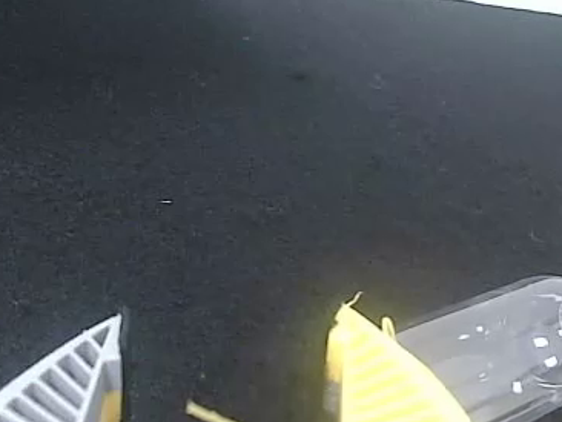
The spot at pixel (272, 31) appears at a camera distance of 38.3 centimeters.
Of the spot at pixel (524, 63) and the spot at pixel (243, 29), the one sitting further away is the spot at pixel (524, 63).
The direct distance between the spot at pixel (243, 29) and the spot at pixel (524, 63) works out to 17.8 centimeters.
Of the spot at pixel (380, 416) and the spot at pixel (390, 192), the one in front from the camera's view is the spot at pixel (380, 416).
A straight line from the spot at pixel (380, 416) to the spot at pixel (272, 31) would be 30.5 centimeters long.
